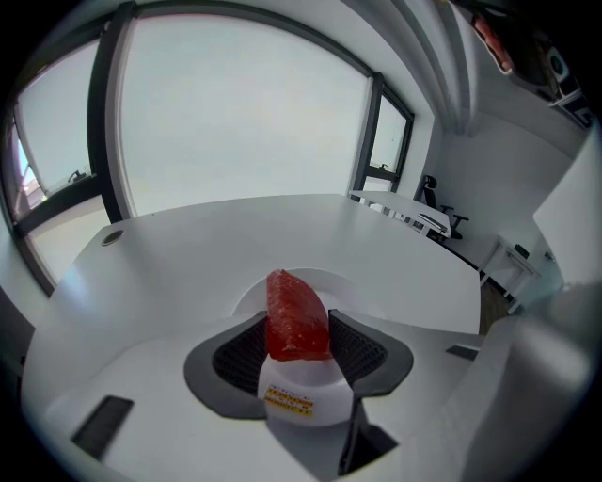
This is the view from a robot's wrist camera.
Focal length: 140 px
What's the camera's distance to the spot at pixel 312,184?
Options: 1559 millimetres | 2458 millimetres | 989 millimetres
989 millimetres
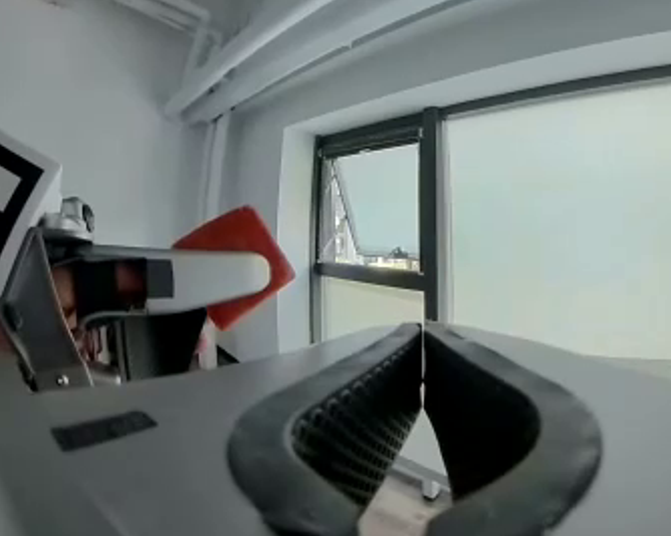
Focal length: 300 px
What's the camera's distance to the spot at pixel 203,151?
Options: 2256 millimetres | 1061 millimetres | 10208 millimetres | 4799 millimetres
2256 millimetres
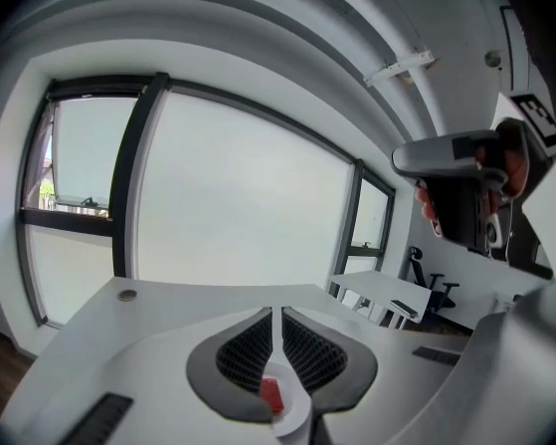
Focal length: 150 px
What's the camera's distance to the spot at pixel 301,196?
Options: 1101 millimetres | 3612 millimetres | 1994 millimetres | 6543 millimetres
1101 millimetres
